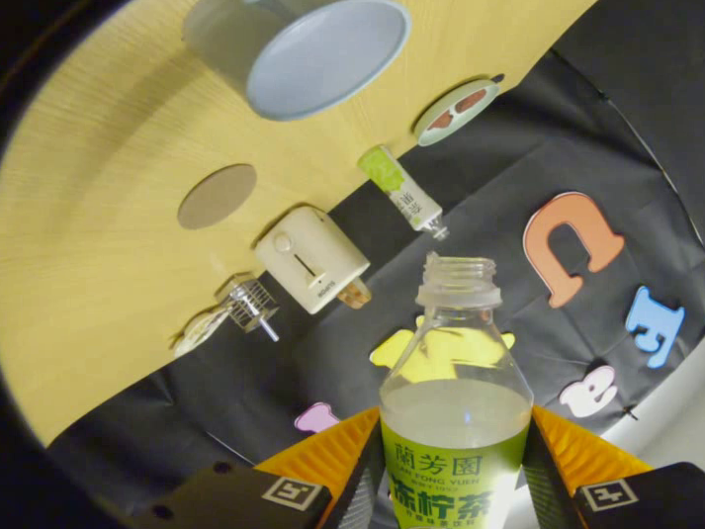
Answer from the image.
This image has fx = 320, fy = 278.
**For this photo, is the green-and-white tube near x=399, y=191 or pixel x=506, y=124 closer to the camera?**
green-and-white tube near x=399, y=191

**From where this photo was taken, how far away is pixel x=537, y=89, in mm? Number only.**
608

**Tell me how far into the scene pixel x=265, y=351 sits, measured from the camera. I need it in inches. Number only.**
33.8

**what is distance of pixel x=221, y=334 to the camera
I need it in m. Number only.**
0.871

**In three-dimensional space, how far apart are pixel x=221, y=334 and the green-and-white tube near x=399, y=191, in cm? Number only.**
70.4

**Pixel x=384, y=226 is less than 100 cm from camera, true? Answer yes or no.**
Yes

